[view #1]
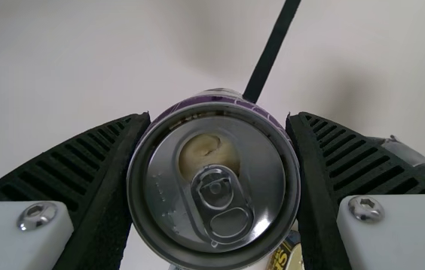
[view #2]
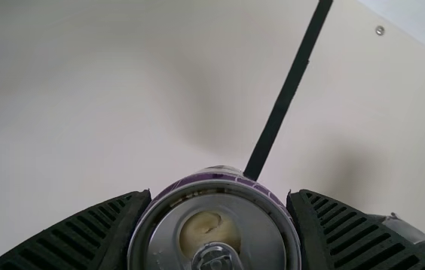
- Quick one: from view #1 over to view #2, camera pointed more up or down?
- up
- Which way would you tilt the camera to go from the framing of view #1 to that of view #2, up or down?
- up
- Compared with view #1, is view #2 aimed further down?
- no
